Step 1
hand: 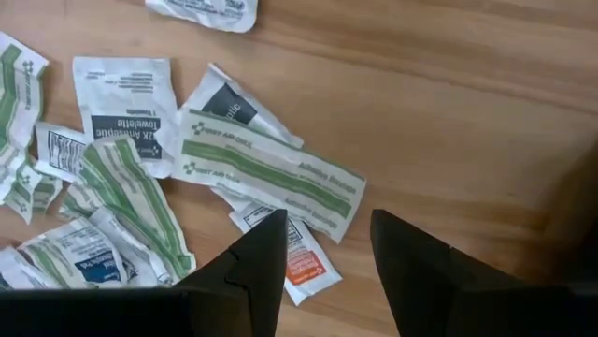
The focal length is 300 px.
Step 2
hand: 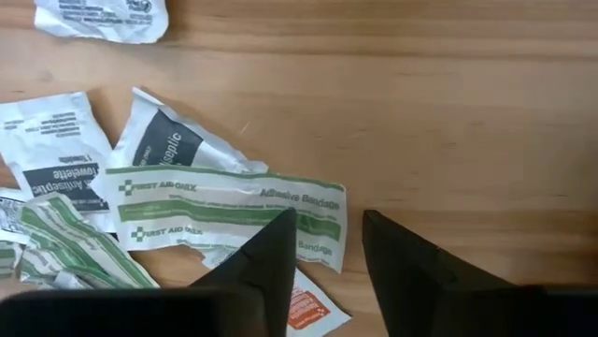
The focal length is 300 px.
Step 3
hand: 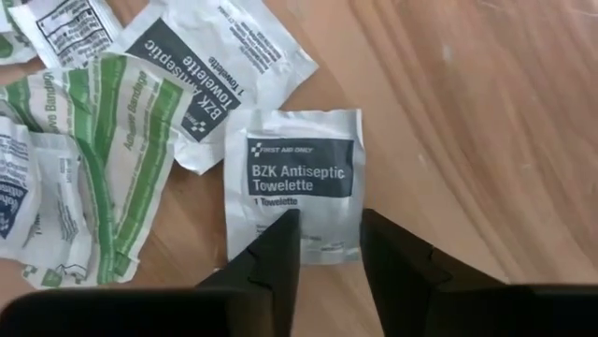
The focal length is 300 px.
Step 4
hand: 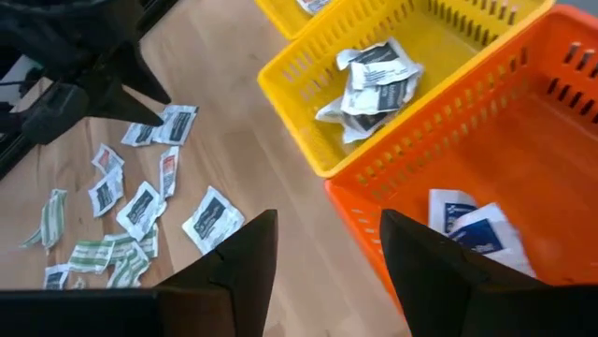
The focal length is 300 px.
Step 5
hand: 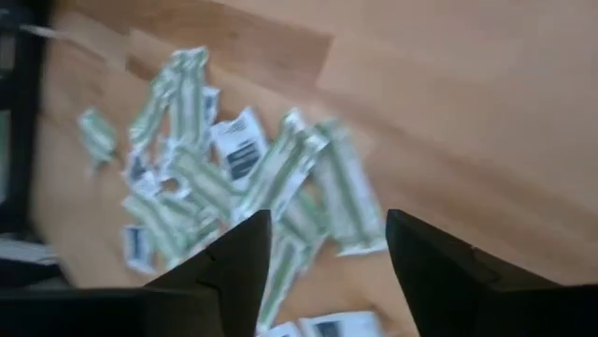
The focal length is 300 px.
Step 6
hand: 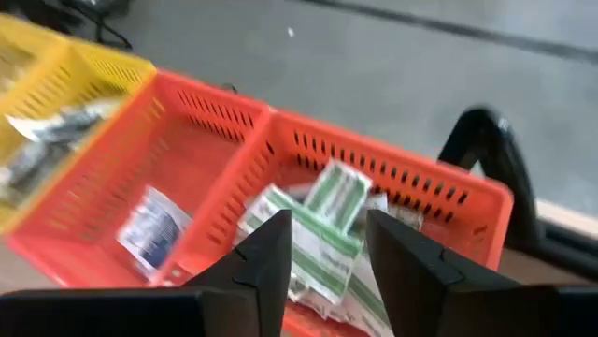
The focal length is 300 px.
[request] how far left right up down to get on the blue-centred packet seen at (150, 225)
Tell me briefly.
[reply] 12.2 cm left and 5.9 cm down to line up with the blue-centred packet seen at (150, 225).
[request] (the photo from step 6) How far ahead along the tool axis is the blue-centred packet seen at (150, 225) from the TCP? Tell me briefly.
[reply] I'd say 9.4 cm.
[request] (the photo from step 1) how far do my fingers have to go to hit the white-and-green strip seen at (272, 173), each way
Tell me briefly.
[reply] The white-and-green strip seen at (272, 173) is 2.7 cm left, 0.2 cm up and 4.2 cm forward.
